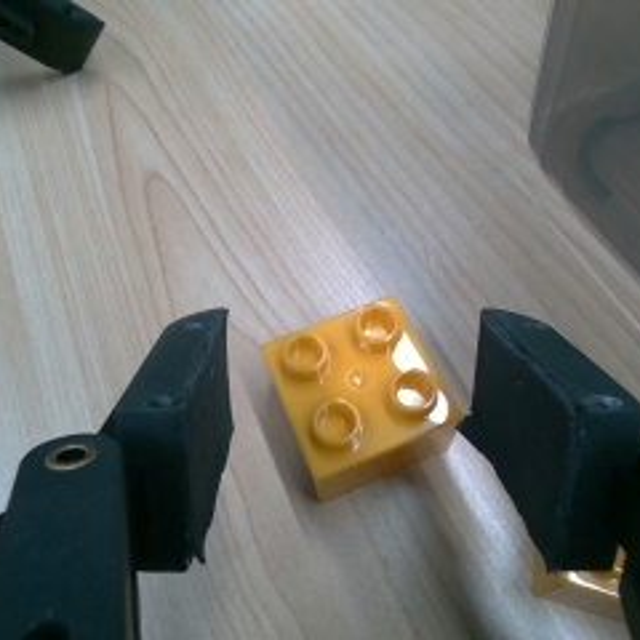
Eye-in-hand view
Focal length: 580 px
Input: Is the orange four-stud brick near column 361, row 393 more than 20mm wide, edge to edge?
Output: yes
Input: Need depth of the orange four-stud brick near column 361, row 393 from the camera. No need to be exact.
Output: I'd estimate 5in.
